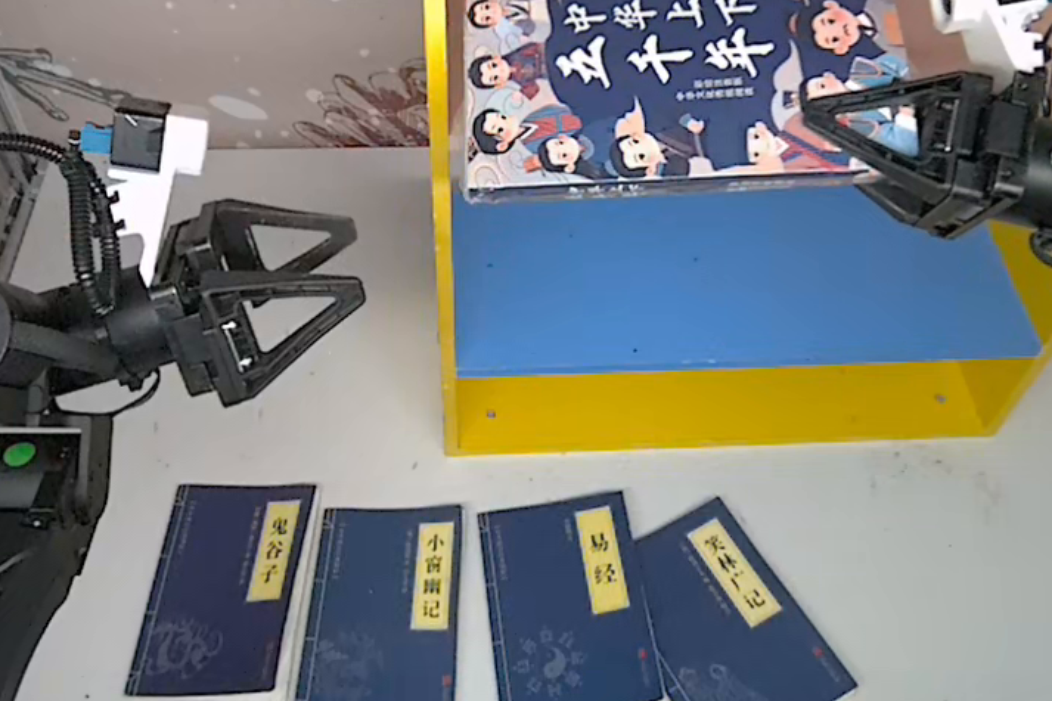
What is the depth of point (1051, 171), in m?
0.528
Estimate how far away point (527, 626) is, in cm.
87.1
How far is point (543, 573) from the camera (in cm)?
89.3
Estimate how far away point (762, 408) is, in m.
1.002
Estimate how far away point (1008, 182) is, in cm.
50.6
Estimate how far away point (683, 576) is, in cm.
89.8
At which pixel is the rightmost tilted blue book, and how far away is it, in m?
(732, 645), 0.858 m
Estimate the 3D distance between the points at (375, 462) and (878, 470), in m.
0.459
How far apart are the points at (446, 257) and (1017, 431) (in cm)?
58.9
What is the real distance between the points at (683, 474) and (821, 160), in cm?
48.9
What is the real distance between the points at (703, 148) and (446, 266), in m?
0.260
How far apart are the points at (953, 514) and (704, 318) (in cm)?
28.1
